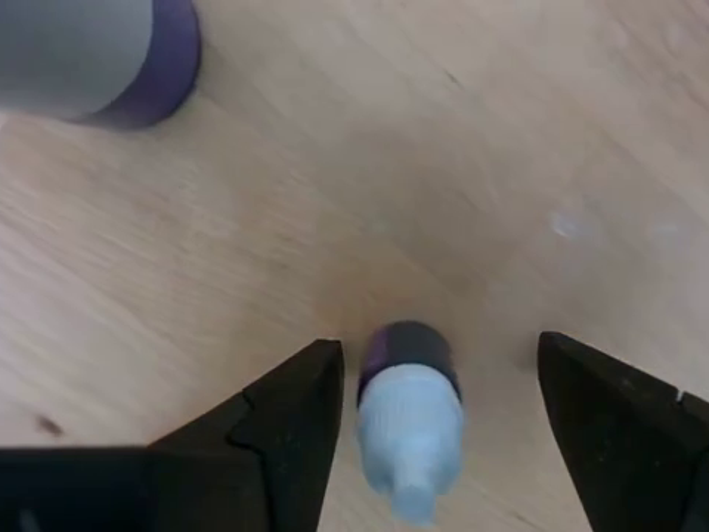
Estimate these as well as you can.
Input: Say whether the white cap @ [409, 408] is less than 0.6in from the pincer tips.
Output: Nope.
